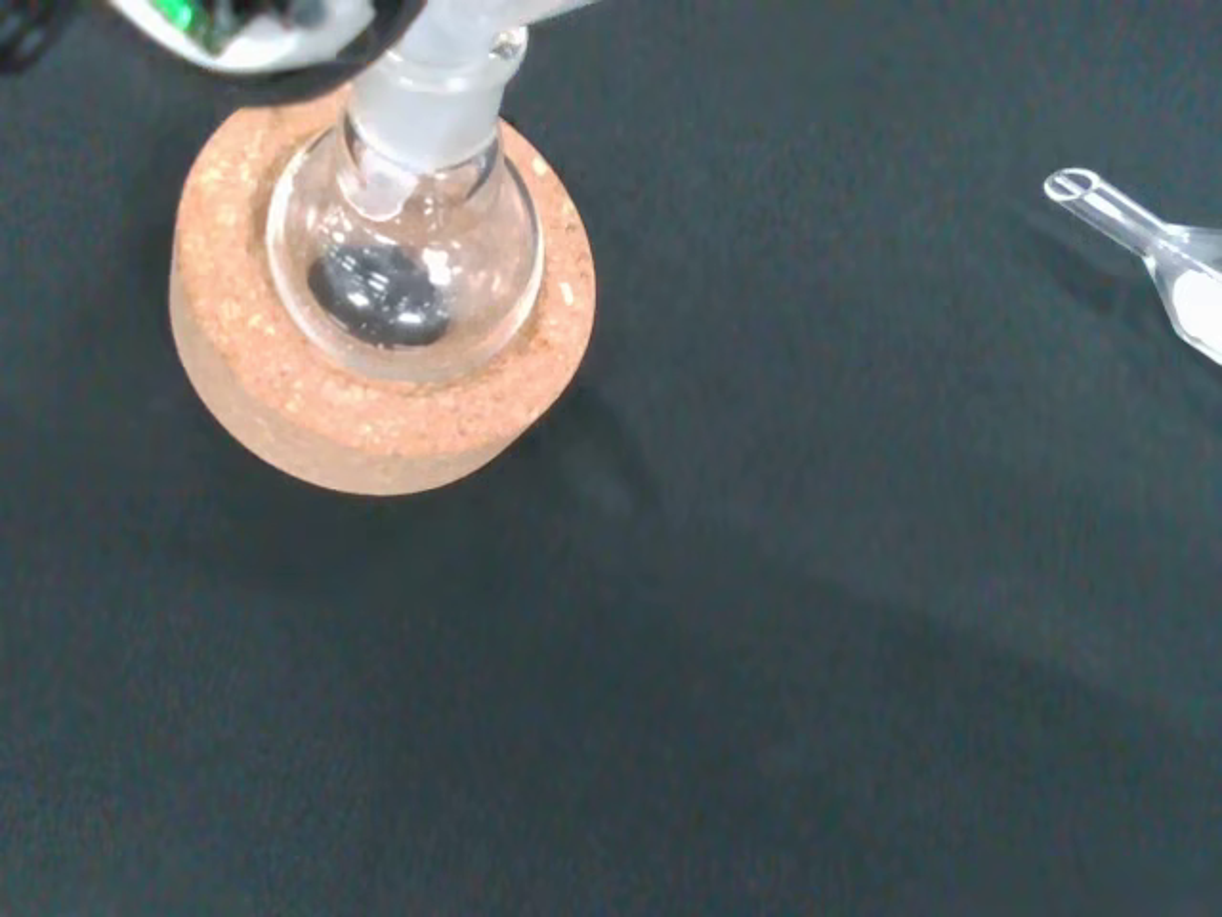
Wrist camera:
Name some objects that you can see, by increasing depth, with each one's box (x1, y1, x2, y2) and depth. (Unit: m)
1. round cork ring: [170, 94, 596, 495]; 0.204 m
2. clear glass adapter: [1044, 168, 1222, 363]; 0.336 m

